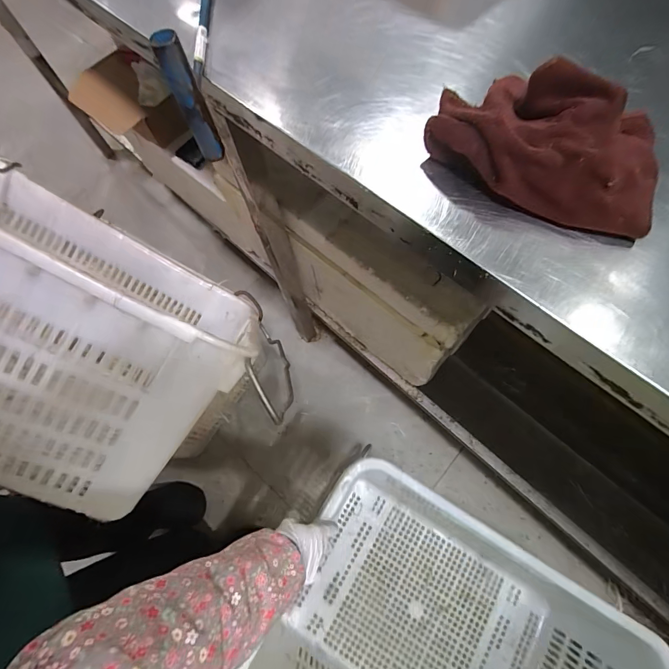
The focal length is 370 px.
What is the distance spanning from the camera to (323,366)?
1.12 metres

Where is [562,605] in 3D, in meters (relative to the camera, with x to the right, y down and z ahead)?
(0.498, 0.592, 0.815)

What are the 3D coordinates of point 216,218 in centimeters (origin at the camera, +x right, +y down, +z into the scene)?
(-31.8, -31.2, 100.6)

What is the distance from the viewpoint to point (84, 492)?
46.2 centimetres

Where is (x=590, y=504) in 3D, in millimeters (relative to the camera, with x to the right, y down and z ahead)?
(645, 428, 938)

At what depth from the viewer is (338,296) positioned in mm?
771

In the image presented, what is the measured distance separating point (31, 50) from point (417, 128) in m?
1.46

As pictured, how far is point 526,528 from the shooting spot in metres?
0.91

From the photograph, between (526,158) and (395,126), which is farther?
(395,126)

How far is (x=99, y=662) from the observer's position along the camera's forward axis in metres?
0.23

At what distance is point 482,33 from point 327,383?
863mm

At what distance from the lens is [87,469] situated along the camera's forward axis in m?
0.45

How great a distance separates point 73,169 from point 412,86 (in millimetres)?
1596

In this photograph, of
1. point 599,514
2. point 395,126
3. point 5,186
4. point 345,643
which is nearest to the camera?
point 395,126

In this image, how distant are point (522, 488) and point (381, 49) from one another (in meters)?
0.80

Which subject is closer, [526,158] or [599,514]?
[526,158]

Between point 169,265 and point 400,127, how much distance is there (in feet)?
1.97

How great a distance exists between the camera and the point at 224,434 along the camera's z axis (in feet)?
3.53

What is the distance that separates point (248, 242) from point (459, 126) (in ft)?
2.51

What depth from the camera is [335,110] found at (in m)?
0.36

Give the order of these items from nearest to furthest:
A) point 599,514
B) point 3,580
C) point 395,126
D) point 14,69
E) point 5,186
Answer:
point 395,126 < point 3,580 < point 5,186 < point 599,514 < point 14,69

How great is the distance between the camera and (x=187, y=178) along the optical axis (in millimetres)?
921

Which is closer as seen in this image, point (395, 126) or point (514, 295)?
point (514, 295)
